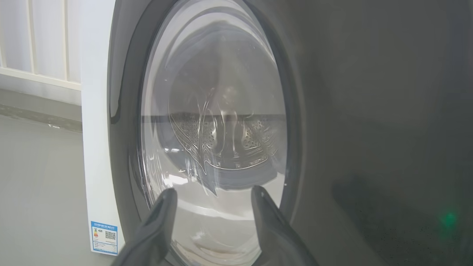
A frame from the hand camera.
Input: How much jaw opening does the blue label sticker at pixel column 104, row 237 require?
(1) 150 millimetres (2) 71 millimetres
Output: 2
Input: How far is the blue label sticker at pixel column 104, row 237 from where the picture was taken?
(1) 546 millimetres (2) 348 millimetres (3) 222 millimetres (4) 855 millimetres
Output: 1
